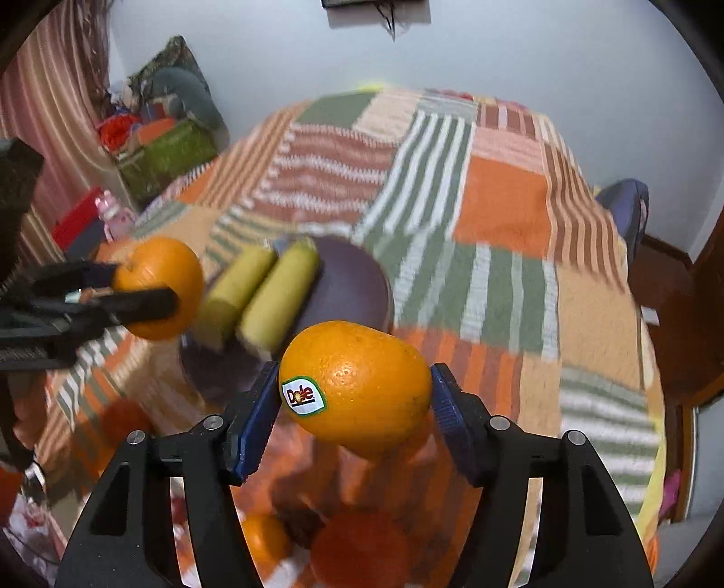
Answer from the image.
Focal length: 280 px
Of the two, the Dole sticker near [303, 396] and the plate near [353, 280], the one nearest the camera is the Dole sticker.
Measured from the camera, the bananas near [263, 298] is 21 cm away.
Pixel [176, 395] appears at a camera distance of 19 cm.
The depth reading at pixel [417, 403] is 10 cm.
